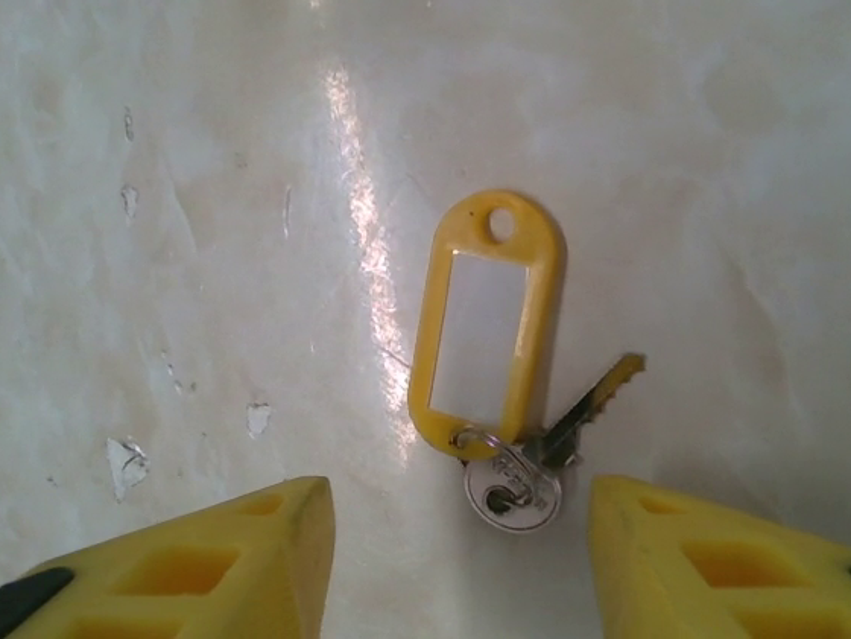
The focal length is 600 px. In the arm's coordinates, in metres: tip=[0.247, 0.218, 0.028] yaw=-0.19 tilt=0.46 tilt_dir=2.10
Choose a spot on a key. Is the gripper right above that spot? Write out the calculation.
Key: at (584, 408)
Going straight down, the gripper lands at: (488, 466)
Offset right in the image ≈ 0.017 m
Offset up in the image ≈ 0.011 m
Image right, in the arm's axes = (cos(yaw), sin(yaw)) = (cos(-0.19), sin(-0.19)) = (0.982, -0.189)
Image up, in the arm's axes = (-sin(yaw), cos(yaw)) = (0.189, 0.982)
Move = offset right × image right + offset up × image up = 0.017 × (0.982, -0.189) + 0.011 × (0.189, 0.982) = (0.019, 0.008) m
Target = tip + move = (0.247, 0.218) + (0.019, 0.008) = (0.266, 0.226) m
Length of the move = √(0.019² + 0.008²) = 0.021 m
Lined up (within 0.02 m)? 0.021 ≥ 0.02, so no
